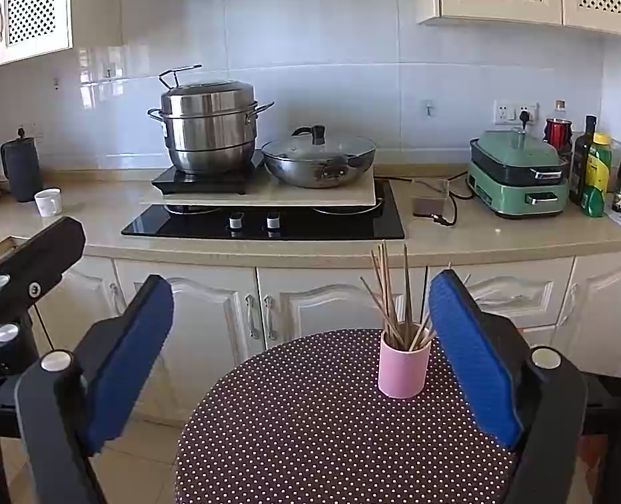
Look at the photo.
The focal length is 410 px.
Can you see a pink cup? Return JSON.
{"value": true}
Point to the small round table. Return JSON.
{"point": [326, 459]}
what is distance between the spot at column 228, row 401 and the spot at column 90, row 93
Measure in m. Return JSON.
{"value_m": 1.351}
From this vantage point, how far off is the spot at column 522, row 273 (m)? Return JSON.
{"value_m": 0.922}
